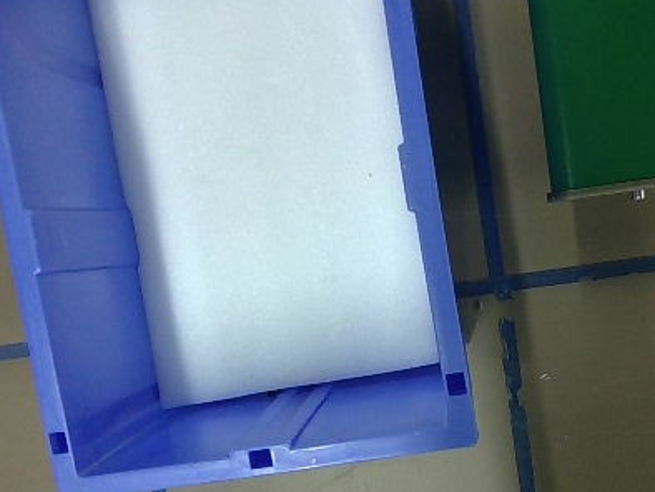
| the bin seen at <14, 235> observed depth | 374 millimeters |
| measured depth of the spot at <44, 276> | 379 millimeters |
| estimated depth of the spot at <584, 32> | 388 millimeters |
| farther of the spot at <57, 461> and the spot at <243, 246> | the spot at <243, 246> |
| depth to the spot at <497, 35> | 463 millimeters |
